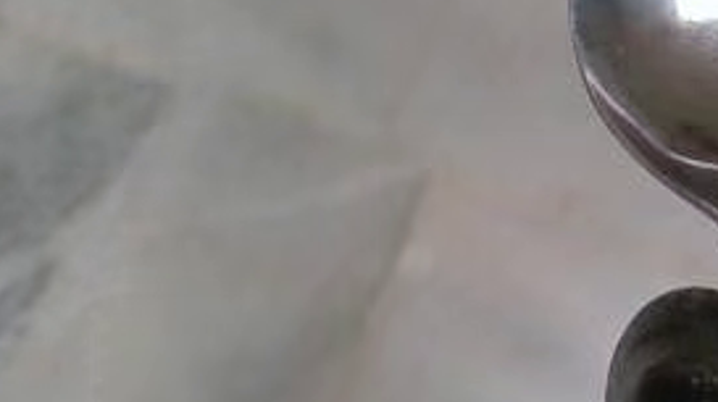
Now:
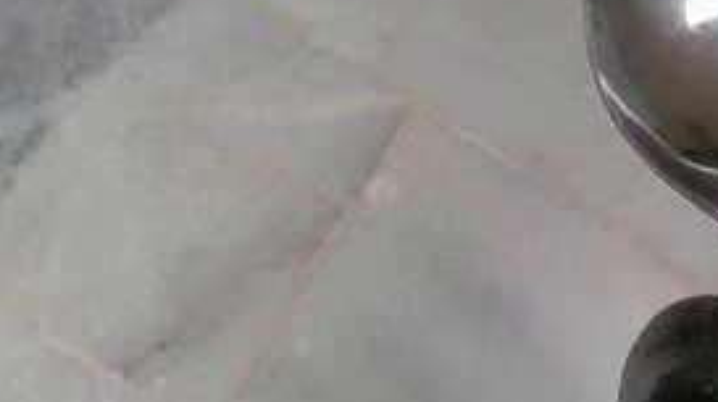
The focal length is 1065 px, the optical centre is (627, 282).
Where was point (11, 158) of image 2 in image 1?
[21, 305]
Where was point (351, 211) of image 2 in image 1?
[388, 288]
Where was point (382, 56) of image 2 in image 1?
[386, 128]
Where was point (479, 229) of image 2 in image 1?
[522, 280]
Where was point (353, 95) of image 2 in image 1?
[365, 173]
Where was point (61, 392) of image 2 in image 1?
out of view
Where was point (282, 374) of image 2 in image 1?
out of view
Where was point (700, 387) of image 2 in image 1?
on the gripper
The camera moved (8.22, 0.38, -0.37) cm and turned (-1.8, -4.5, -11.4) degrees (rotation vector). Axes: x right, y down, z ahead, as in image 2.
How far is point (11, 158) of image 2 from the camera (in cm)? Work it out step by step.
Same point in image 1: (21, 305)
Lens distortion: small
With the camera's turn undone = (21, 305) rotated by (1.8, 4.5, 11.4) degrees = (136, 164)
Parallax in x = 136 - 11 = 125 px
Pixels from centre = 136 - 627 = -491 px
Depth = (focal length * move right - pixels from centre * move ahead) / parallax = (1065 * 8.22 - (-491) * (-0.37)) / 125 = (8754.3 - 181.67) / 125 = 8572.63 / 125 = 68.6 cm
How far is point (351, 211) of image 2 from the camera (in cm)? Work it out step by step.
Same point in image 1: (388, 288)
Lens distortion: small
With the camera's turn undone = (388, 288) rotated by (1.8, 4.5, 11.4) degrees = (481, 216)
Parallax in x = 481 - 351 = 130 px
Pixels from centre = 481 - 627 = -146 px
Depth = (focal length * move right - pixels from centre * move ahead) / parallax = (1065 * 8.22 - (-146) * (-0.37)) / 130 = (8754.3 - 54.02) / 130 = 8700.28 / 130 = 66.9 cm
